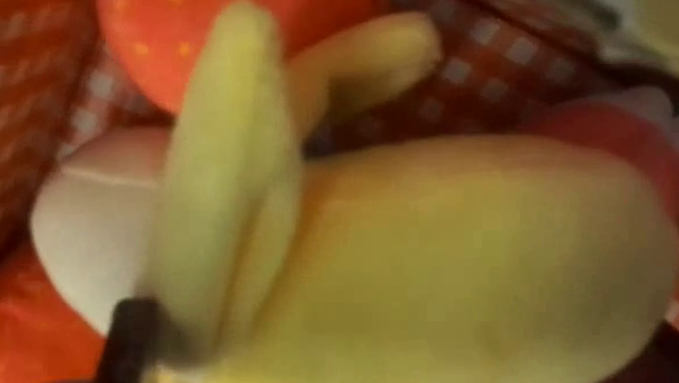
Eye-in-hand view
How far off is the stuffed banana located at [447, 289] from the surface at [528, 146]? It comes to 29mm.
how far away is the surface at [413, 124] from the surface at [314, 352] It comes to 84mm.
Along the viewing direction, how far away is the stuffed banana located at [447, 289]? 133mm or so.
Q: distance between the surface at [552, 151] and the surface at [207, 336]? 63mm or so.
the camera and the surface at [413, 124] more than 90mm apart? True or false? True.
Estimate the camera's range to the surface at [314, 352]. Roughly 136mm from the viewpoint.
